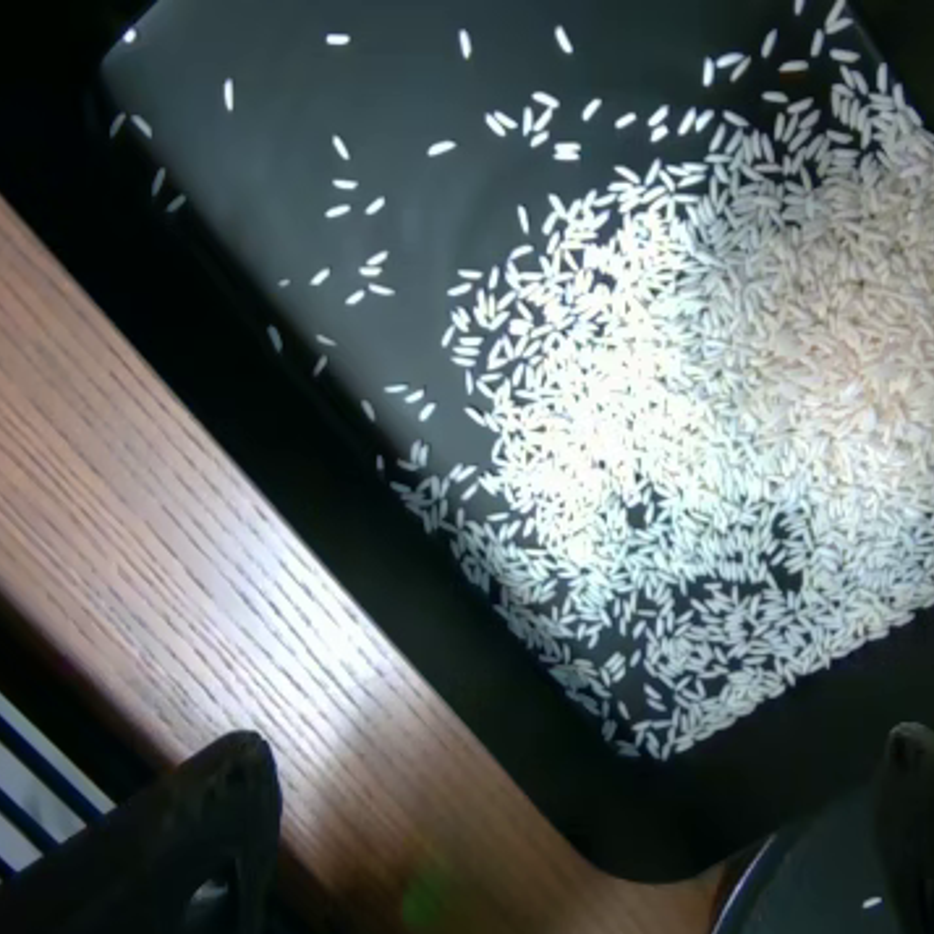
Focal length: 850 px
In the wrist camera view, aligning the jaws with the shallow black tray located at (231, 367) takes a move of 89 mm to the left and 0 mm up.
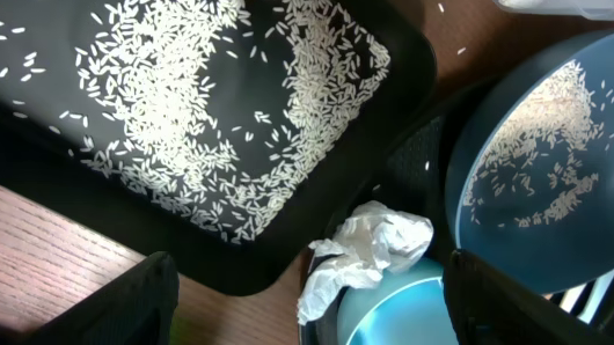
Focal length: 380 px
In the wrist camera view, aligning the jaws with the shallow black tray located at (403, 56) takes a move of 57 mm to the right and 15 mm up.
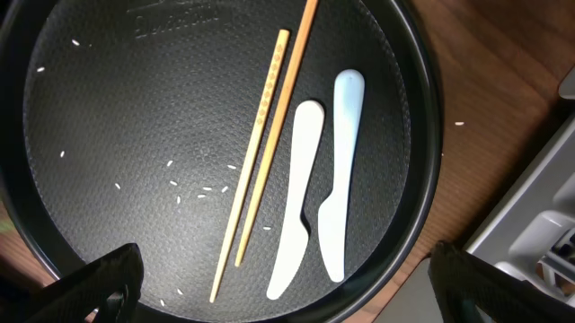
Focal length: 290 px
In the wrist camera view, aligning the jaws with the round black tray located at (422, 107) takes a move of 100 mm to the right and 18 mm up.
